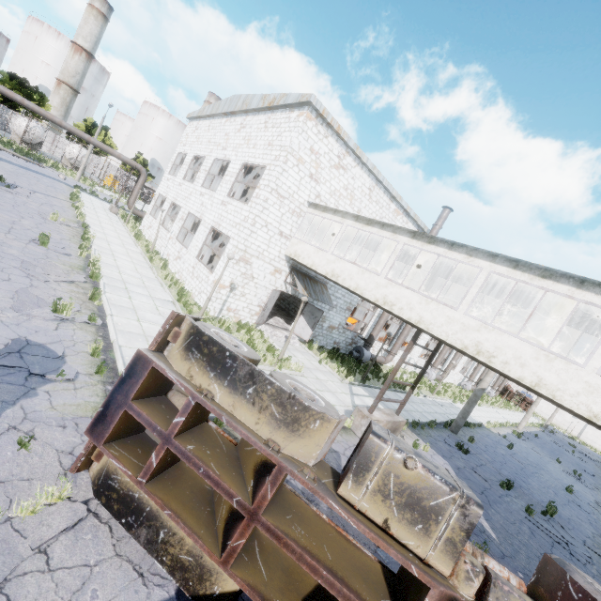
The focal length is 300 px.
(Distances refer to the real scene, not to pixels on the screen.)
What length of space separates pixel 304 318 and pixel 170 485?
14.9 meters

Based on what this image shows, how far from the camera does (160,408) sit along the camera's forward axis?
448cm

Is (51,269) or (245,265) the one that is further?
(245,265)

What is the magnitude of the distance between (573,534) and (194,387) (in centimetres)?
1759

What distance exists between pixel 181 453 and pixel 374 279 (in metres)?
9.55

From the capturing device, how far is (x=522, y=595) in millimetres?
3217

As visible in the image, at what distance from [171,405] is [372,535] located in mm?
3313

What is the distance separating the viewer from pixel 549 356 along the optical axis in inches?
299

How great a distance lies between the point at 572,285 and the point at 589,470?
37470 millimetres

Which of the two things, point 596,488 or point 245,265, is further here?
point 596,488

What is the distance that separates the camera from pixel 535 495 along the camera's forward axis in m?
14.9

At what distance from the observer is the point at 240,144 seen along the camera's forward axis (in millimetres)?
17938

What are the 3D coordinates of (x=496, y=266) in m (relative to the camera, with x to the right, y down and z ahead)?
(5.88, -1.03, 9.02)

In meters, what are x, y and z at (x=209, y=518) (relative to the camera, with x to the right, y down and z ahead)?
(-1.22, 2.93, 4.04)

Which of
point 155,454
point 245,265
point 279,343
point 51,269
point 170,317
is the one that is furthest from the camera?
point 279,343

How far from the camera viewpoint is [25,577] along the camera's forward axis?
3.32m

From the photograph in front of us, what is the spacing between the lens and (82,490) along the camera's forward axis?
14.5 ft

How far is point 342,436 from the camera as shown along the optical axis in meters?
10.3

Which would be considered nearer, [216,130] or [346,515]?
[346,515]

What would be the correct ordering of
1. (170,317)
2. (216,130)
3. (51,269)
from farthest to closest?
1. (216,130)
2. (51,269)
3. (170,317)

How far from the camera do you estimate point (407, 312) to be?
1054cm

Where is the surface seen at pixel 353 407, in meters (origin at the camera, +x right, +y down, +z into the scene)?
(2.37, 4.76, 13.42)

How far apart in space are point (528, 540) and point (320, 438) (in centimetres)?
1145
